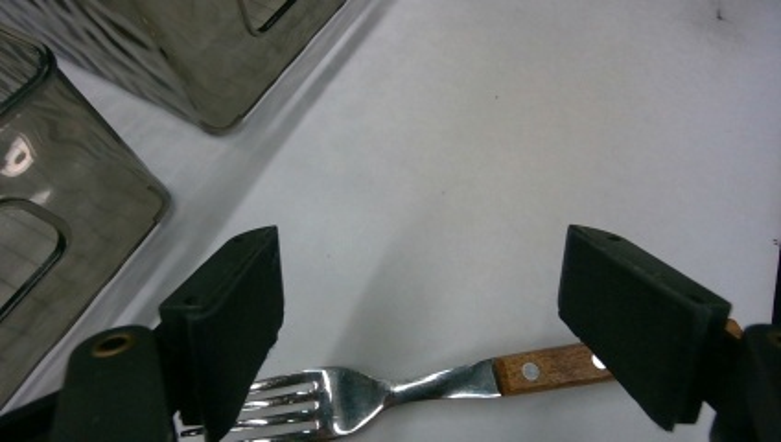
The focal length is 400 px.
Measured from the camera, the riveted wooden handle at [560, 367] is 5.5 inches away.
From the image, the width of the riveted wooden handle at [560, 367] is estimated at 0.5 inches.
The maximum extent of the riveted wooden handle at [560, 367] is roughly 1.4 inches.
